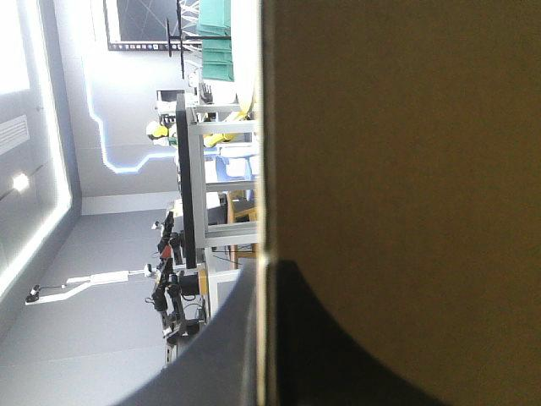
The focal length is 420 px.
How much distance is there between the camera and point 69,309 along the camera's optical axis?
3.636 m

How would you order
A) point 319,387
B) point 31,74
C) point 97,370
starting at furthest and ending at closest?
point 31,74 > point 97,370 > point 319,387

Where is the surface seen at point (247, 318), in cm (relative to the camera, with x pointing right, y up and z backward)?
(-0.4, -2.8, -8.5)

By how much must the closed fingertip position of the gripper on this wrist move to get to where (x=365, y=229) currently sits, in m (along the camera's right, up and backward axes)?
(0.027, 0.018, -0.002)

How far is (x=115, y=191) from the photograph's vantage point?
18.452 feet

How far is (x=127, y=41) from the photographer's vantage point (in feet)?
16.637

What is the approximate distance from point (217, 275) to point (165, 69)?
3.775 m

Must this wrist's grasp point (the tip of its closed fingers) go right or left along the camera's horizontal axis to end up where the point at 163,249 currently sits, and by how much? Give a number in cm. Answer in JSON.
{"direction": "left", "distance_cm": 52.5}

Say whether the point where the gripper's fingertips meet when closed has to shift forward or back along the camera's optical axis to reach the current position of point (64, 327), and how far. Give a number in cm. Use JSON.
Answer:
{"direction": "forward", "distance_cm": 332.5}

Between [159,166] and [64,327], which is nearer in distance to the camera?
[64,327]

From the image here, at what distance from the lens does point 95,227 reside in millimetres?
5241

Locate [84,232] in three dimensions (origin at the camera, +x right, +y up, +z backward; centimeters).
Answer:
(-223.3, -61.2, -516.2)

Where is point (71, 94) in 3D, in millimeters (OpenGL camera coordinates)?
(-2408, 1085, -5190)

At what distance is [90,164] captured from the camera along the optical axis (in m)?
5.473

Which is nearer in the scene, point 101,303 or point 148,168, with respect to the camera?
point 101,303

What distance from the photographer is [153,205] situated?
569.1 centimetres

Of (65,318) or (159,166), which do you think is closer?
(65,318)

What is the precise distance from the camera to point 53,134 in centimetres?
502.2

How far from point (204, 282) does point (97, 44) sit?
4091mm

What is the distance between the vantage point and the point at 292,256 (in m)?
0.121

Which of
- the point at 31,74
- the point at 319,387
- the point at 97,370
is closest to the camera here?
the point at 319,387

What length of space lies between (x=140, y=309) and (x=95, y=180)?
8.292ft

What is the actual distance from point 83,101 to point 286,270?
5702mm

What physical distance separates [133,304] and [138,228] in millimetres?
1648

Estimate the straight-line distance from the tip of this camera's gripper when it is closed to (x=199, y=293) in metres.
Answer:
2.033

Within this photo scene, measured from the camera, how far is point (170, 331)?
2.062 metres

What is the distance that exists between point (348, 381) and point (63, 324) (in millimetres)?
3983
